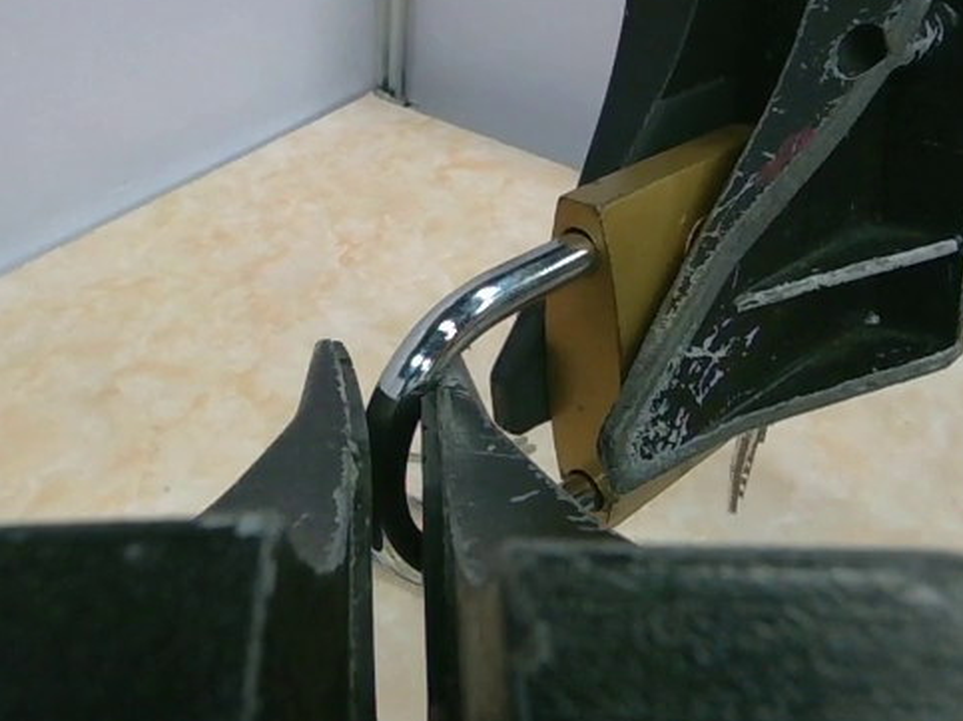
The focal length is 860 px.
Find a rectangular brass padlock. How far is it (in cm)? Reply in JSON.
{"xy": [639, 212], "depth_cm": 13.9}
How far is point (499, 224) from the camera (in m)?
0.70
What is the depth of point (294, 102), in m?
0.86
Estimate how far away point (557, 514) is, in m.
0.08
